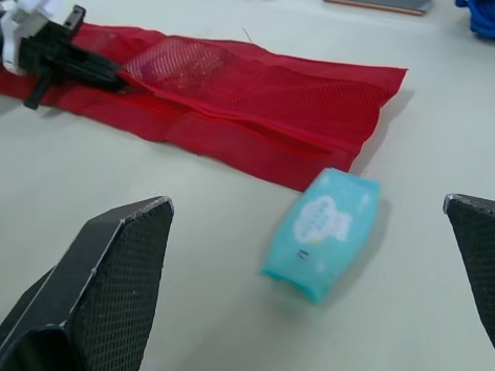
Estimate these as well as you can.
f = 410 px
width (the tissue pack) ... 52 mm.
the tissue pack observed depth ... 250 mm.
